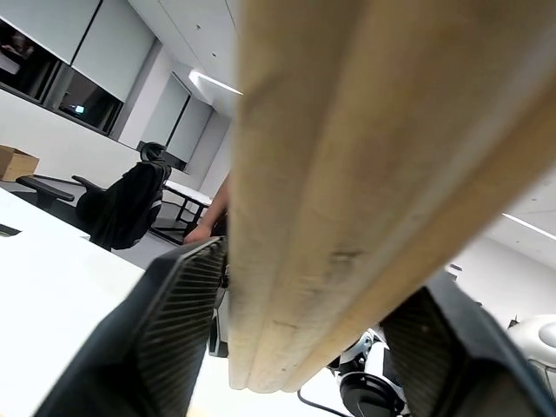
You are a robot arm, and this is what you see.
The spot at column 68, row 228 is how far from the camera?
Around 72.6 centimeters
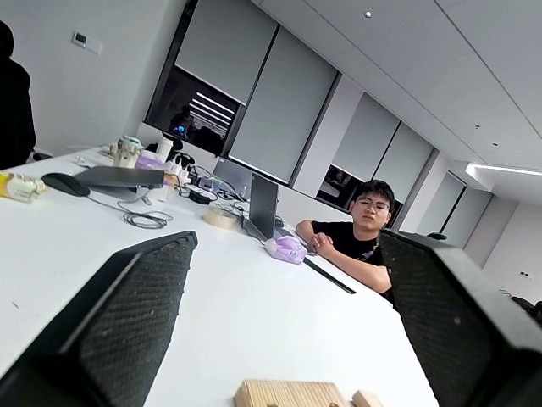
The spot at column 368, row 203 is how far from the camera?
Around 116.0 centimeters
